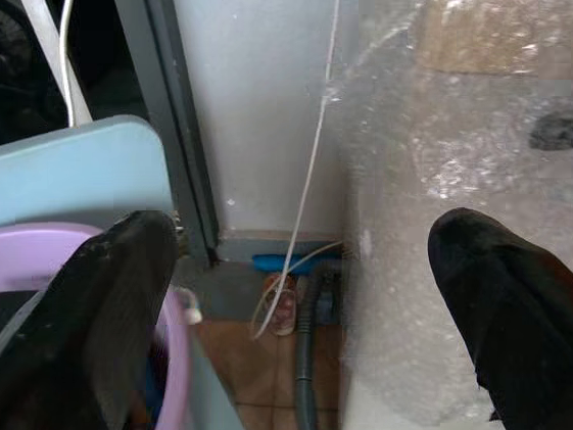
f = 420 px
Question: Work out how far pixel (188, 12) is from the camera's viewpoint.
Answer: 74.2 centimetres

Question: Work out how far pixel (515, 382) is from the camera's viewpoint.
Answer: 7.2 centimetres

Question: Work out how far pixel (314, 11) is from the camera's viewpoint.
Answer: 72.3 centimetres

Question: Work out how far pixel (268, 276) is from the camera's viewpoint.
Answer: 107.7 centimetres

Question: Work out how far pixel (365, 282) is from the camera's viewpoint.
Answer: 33.5 centimetres

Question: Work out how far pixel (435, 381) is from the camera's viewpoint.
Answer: 31.7 centimetres

